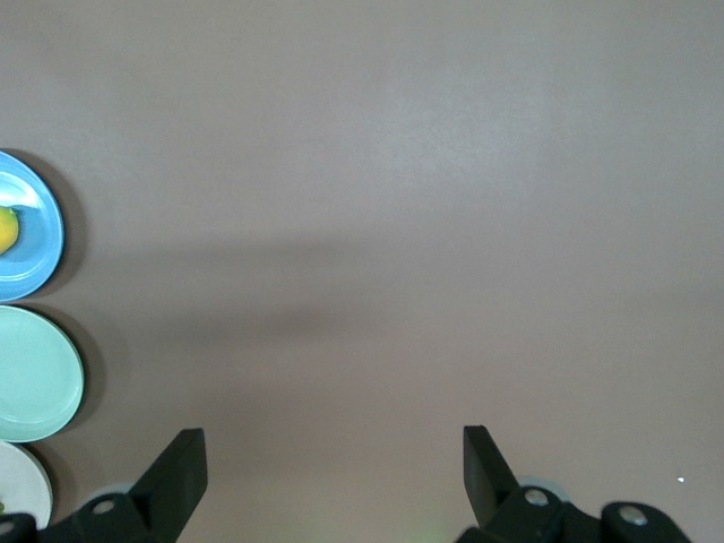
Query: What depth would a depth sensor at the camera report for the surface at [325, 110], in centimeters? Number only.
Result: 54.0
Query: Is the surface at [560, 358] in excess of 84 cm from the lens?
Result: No.
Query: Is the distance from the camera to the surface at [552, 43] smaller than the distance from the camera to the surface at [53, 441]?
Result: Yes.
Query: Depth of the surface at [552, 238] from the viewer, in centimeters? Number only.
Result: 56.6
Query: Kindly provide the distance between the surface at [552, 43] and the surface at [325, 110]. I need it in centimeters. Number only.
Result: 28.5
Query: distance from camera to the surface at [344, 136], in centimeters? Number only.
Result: 54.5
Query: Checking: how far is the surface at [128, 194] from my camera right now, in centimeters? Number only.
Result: 56.4
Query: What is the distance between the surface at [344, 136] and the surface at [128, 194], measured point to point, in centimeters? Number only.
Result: 29.0
